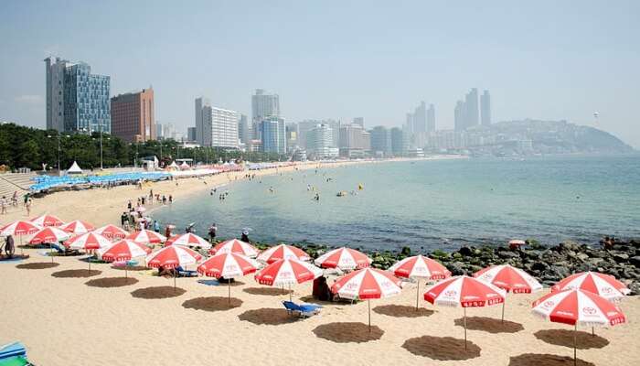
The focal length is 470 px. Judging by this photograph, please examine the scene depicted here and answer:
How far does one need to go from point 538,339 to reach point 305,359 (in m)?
5.96

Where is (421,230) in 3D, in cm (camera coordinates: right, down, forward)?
(801, 373, 3722)

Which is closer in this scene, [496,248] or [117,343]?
[117,343]

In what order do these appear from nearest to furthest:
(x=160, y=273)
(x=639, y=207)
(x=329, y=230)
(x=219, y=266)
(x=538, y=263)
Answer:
(x=219, y=266), (x=160, y=273), (x=538, y=263), (x=329, y=230), (x=639, y=207)

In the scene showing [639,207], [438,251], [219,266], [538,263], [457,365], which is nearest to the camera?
[457,365]

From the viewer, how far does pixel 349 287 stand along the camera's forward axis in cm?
1135

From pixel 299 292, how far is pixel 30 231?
12609 millimetres

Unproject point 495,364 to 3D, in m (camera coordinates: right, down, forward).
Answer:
(3.80, 3.94, 10.20)

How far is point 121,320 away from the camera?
41.8 ft

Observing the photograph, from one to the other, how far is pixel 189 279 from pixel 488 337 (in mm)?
10995

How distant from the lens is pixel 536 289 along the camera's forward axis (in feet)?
38.8

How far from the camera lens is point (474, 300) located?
33.3ft

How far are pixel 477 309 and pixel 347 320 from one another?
4345 mm

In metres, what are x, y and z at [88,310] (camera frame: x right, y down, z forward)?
(-6.69, 3.68, 13.54)

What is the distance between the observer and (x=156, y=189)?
6881 cm

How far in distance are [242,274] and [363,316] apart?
146 inches

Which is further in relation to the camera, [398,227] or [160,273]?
[398,227]

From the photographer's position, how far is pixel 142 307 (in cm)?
1396

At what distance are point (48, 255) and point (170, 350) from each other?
14.1m

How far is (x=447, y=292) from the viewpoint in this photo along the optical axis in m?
10.4

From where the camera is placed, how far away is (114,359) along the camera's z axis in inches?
399

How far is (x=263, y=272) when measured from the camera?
1288cm
